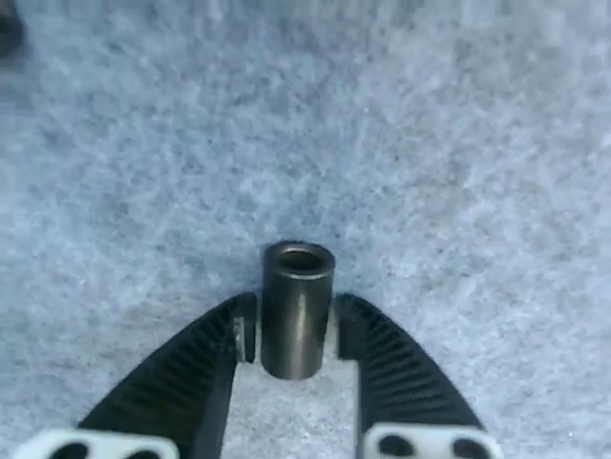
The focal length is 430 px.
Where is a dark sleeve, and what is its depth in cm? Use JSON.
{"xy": [298, 286], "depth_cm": 10.5}
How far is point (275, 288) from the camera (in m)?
0.108
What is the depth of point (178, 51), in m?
0.096
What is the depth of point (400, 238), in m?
0.113
